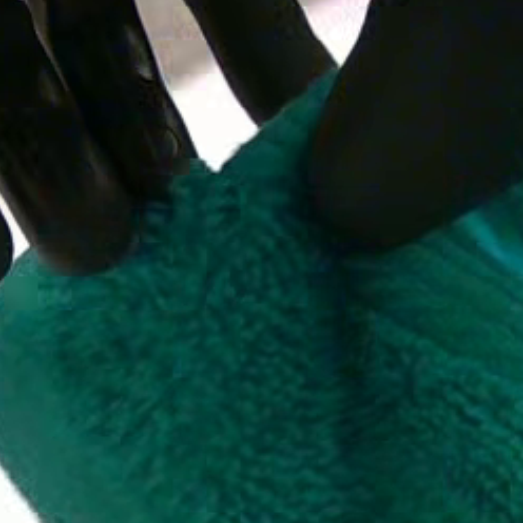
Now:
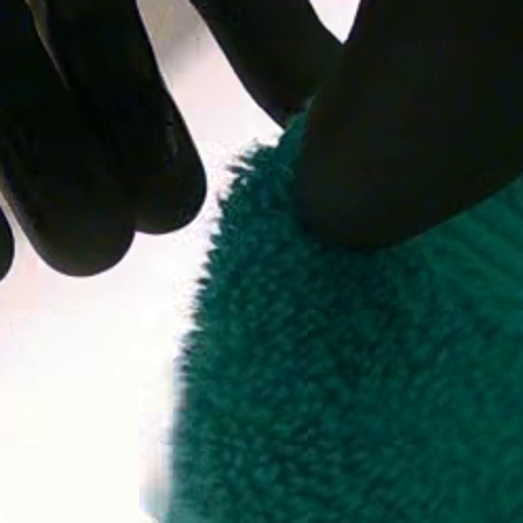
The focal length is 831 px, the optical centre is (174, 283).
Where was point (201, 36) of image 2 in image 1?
out of view
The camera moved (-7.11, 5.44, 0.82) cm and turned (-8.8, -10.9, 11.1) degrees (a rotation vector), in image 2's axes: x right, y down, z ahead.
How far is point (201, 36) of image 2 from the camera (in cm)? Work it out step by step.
In image 1: out of view, so can't triangulate
Estimated depth ≈ 68.0 cm
